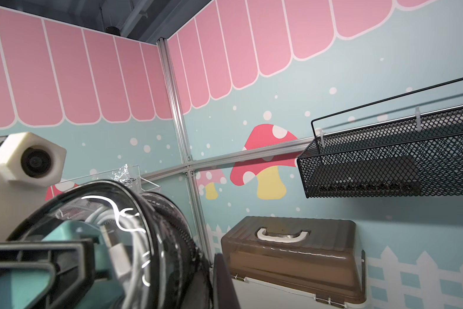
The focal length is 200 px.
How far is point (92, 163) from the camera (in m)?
0.641
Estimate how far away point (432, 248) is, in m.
0.416
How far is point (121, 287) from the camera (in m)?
0.076
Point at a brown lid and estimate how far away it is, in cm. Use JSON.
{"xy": [299, 255], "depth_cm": 43.3}
